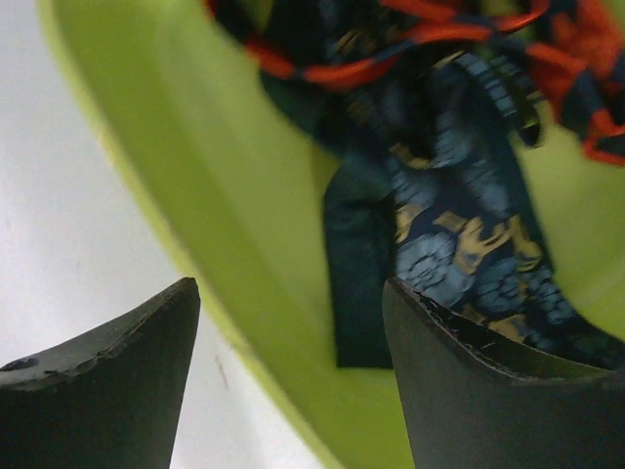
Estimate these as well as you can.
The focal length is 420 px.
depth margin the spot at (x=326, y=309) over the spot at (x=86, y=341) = 0.20 m
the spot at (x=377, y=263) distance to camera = 0.27 m
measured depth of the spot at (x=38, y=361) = 0.08 m
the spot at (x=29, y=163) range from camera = 0.27 m
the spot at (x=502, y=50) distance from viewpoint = 0.21 m
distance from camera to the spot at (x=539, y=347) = 0.27 m
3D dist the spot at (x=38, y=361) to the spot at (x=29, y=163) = 0.25 m
